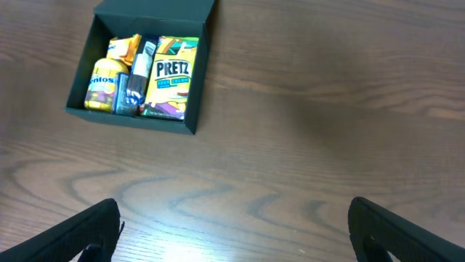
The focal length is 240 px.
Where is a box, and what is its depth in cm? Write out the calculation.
Position in the image: (158, 17)
Edges: (82, 51), (206, 68)
Apparent size = √((206 − 82)² + (68 − 51)²) = 125 px
True size ≈ 21.1 cm
Distance from the camera = focal length × true size / apparent size = 240 × 21.1 / 125 = 40.5 cm
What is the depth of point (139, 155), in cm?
42.7
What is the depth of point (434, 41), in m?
0.470
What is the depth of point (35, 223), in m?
0.403
